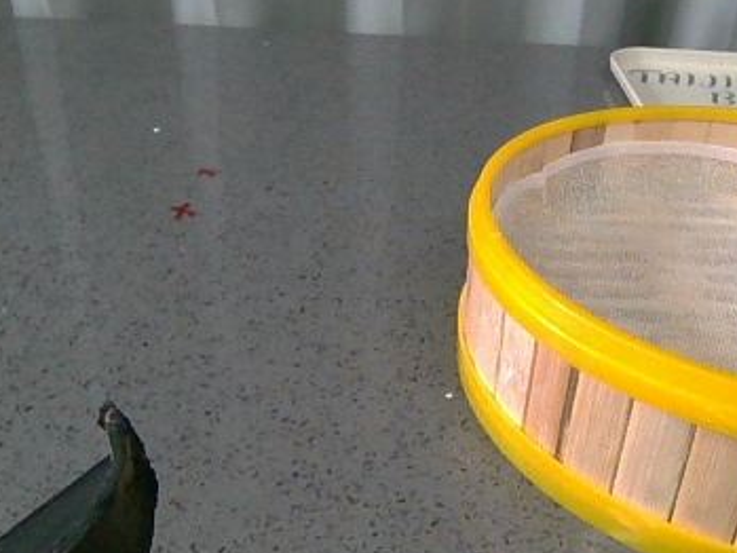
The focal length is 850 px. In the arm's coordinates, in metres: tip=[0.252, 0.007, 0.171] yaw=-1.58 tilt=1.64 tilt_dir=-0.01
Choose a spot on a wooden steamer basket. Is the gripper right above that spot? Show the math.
Wooden steamer basket: at (716, 471)
Spot straight below the gripper: below the image
Error right in the image: about 0.070 m
Error up in the image: about 0.096 m
Image right, in the arm's axes = (cos(yaw), sin(yaw)) = (cos(-1.58), sin(-1.58)) = (-0.009, -1.000)
Image up, in the arm's axes = (-sin(yaw), cos(yaw)) = (1.000, -0.009)
Move = error right * image right + error up * image up = 0.070 * (-0.009, -1.000) + 0.096 * (1.000, -0.009) = (0.095, -0.071) m
Goal = tip + move = (0.252, 0.007) + (0.095, -0.071) = (0.347, -0.064) m
Length of the move = sqrt(0.095^2 + (-0.071)^2) = 0.119 m
Lined up (within 0.02 m)? 0.119 >= 0.02, so no
